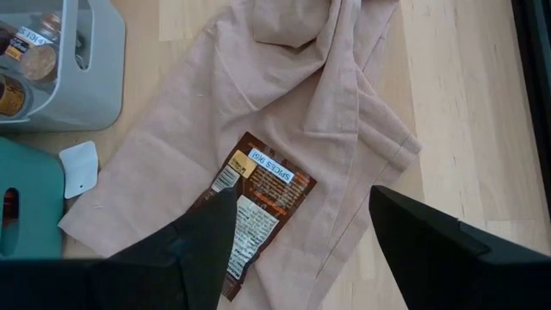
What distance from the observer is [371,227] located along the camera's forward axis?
241 millimetres

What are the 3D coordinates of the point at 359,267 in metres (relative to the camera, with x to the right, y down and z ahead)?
(0.072, 0.096, 0.238)

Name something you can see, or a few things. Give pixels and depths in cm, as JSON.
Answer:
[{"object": "packet", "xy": [254, 202], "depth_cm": 23.7}]

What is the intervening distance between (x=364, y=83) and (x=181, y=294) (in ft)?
0.758

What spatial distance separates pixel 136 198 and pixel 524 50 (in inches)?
14.80

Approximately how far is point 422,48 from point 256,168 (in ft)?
0.621

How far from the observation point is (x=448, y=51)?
0.843 ft

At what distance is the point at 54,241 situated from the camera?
23.3 cm

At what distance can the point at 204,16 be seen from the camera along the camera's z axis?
27.9 cm

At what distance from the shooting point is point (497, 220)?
23.5cm

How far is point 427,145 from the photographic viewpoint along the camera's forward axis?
0.811 feet

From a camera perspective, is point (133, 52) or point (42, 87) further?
point (133, 52)

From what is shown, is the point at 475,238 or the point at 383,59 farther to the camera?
the point at 383,59

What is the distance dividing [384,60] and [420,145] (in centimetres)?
8.8

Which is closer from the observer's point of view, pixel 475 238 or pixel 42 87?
pixel 475 238

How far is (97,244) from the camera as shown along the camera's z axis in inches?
9.83

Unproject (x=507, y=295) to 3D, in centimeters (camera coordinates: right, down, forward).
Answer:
(4.2, 2.5, 5.0)

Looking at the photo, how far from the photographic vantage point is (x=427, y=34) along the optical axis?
0.854ft
